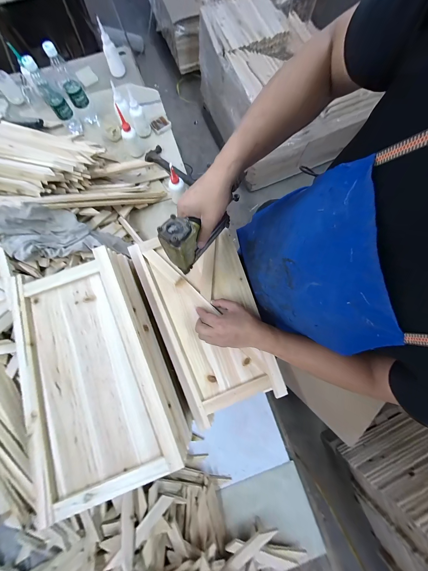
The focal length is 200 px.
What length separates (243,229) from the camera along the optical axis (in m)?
0.501

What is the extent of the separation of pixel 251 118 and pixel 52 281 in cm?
46.9

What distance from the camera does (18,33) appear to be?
154.7 centimetres

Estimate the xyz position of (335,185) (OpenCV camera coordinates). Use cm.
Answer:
(14.7, -12.1, 23.6)

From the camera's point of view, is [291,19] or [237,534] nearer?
[237,534]

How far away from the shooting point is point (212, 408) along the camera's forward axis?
436mm

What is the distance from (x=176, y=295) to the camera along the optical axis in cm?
48.0

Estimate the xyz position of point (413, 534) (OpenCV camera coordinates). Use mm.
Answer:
(821, 1023, 802)

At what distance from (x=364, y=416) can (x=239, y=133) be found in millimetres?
1154

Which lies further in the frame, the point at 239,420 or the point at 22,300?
the point at 239,420

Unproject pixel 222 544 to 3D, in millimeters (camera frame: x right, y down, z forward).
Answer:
(25, 734, 554)

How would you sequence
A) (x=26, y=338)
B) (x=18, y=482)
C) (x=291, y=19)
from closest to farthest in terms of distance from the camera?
(x=26, y=338) < (x=18, y=482) < (x=291, y=19)

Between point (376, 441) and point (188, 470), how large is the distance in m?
1.090

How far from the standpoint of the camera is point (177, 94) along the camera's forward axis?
166.0 centimetres

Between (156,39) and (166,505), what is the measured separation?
9.726ft

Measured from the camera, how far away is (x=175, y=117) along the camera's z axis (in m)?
1.608

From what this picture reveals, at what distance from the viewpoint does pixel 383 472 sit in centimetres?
92.3

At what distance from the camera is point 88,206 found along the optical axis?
63.9 centimetres

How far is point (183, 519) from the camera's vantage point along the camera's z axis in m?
0.533

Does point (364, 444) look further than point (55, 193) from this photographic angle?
Yes

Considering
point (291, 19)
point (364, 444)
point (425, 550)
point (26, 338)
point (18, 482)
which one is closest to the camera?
point (26, 338)

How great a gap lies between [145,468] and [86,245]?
581mm

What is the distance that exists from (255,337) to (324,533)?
744 millimetres
